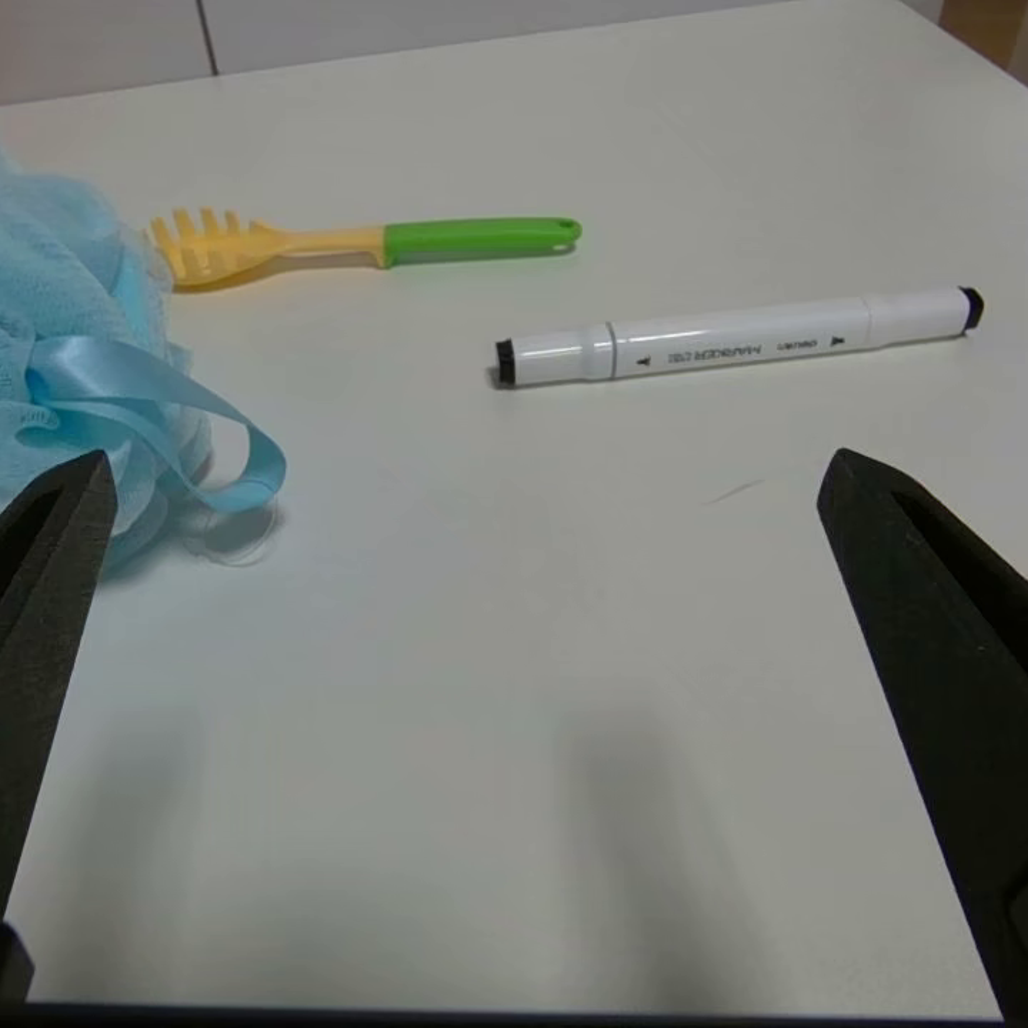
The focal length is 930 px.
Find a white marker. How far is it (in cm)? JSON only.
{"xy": [798, 330], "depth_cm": 29.4}
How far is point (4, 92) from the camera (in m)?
0.577
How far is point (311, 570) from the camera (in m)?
0.258
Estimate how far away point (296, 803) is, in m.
0.207
